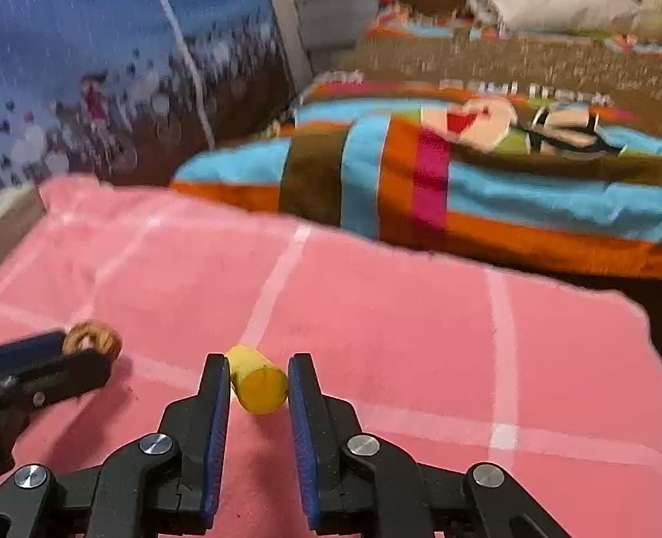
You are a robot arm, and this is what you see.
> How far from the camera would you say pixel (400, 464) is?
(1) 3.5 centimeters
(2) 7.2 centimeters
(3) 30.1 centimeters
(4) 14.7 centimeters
(2) 7.2 centimeters
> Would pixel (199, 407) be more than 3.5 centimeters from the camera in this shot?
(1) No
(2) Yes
(2) Yes
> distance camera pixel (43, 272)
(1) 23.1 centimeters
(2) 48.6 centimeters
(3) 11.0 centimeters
(1) 23.1 centimeters
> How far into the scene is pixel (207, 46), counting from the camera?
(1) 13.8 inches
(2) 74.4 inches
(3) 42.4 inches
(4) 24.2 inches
(3) 42.4 inches
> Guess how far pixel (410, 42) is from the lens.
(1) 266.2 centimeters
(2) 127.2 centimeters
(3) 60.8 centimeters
(2) 127.2 centimeters
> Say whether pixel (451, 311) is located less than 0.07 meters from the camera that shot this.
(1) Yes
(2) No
(2) No
